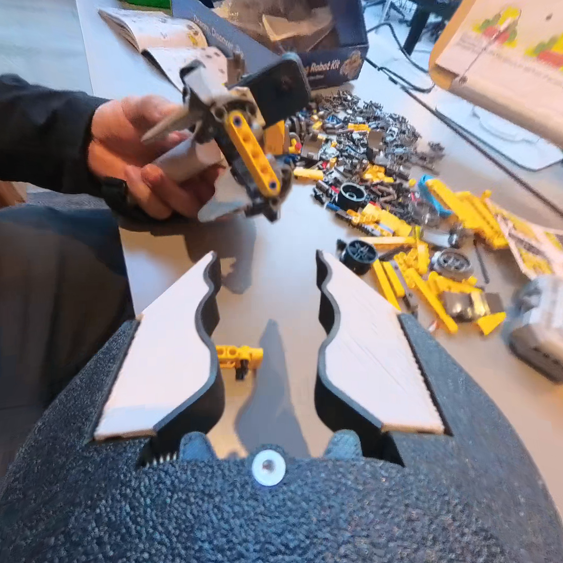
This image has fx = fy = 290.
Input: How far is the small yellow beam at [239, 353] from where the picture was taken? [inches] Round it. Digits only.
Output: 7
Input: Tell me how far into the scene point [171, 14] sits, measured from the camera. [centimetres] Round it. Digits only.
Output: 60
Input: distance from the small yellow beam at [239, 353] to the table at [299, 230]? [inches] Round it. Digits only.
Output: 6
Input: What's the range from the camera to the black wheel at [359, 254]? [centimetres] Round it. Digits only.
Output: 28
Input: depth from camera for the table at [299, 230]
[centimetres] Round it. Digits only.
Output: 30
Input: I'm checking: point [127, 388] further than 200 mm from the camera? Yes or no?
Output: no
